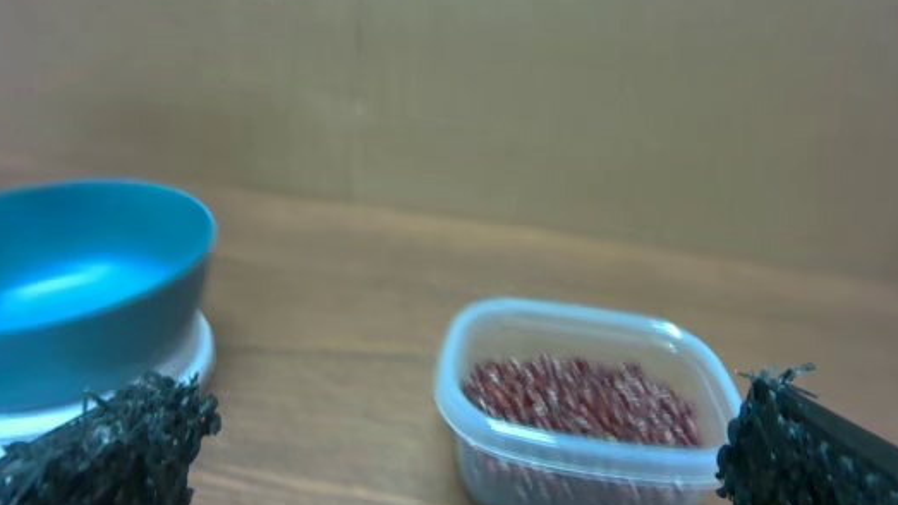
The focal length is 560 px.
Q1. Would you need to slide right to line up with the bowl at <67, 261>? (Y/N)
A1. N.

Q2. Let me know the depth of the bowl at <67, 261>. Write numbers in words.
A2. Thirty-seven centimetres.

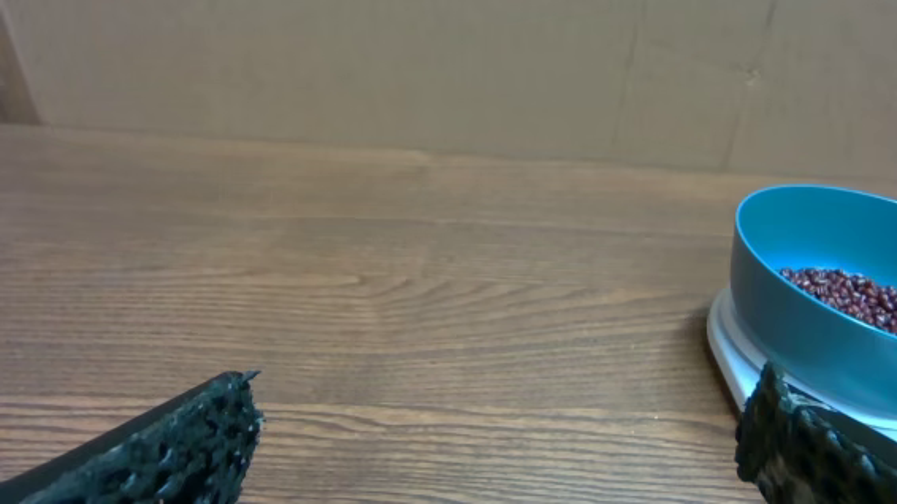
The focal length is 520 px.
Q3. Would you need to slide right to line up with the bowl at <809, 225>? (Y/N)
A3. Y.

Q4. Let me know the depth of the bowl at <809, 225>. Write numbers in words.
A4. Thirty-seven centimetres.

